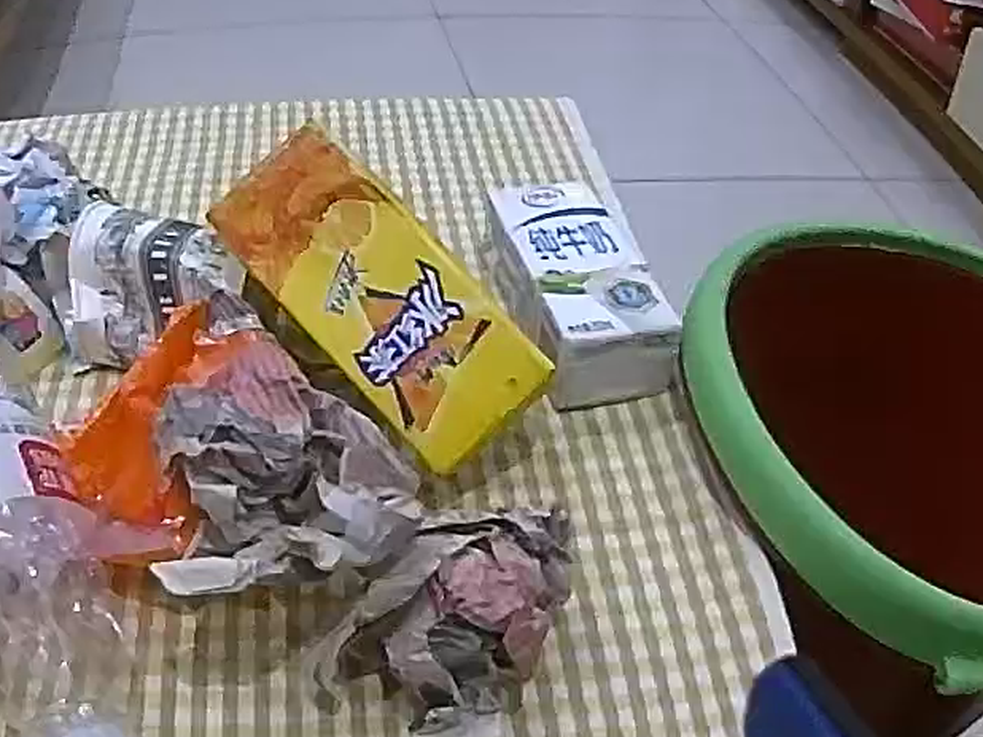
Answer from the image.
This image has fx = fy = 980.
[INFO] gripper opening for the cardboard box near (382, 298): 5.8 centimetres.
[INFO] object length the cardboard box near (382, 298): 13.2 centimetres.
[INFO] the bin near (956, 470) depth from viewpoint: 46.8 centimetres.
